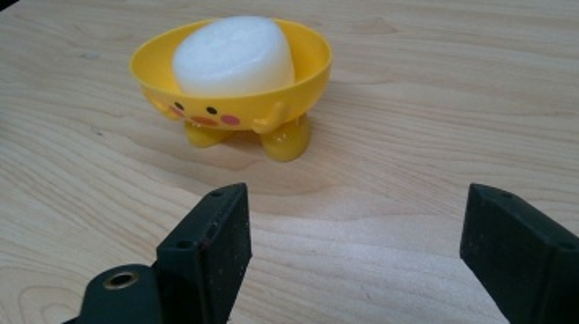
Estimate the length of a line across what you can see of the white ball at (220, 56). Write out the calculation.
True size ≈ 6.2 cm
Endpoints: (175, 56), (291, 56)
Apparent size = 291 - 175 = 116 px
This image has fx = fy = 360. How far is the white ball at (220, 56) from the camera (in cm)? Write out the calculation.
Depth = focal length · true size / apparent size = 360 · 6.2 / 116 = 19.2 cm
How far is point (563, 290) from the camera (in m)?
0.07
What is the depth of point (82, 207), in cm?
22.4
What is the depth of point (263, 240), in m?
0.19
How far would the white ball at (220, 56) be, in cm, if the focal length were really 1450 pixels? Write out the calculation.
Depth = focal length · true size / apparent size = 1450 · 6.2 / 116 = 77.5 cm
